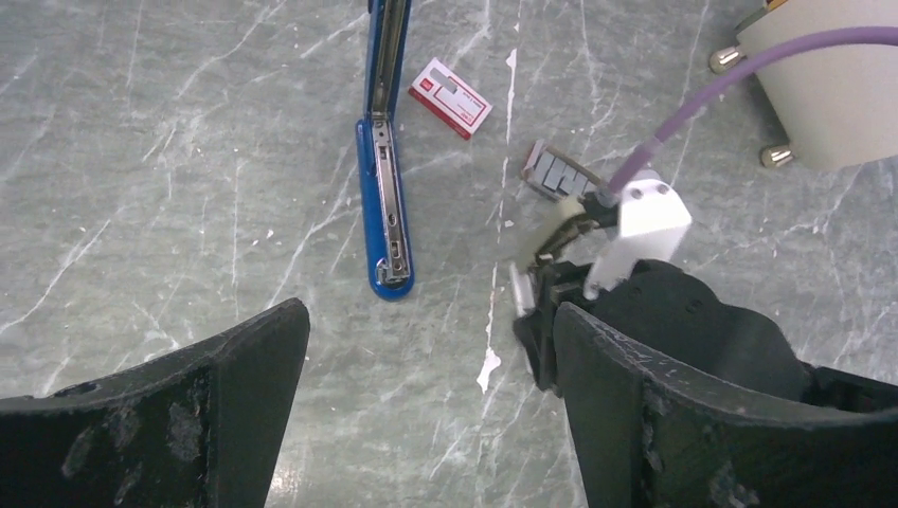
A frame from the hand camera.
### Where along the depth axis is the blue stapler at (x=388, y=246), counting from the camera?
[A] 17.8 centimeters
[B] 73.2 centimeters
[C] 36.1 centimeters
C

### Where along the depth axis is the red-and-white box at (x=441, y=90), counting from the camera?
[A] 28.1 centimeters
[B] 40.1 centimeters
B

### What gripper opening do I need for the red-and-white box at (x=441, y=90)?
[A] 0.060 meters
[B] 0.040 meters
B

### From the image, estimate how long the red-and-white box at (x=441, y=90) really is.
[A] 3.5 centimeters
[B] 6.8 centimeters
B

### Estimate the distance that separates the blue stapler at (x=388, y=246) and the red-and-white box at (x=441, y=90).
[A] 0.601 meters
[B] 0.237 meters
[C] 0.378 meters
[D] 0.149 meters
D

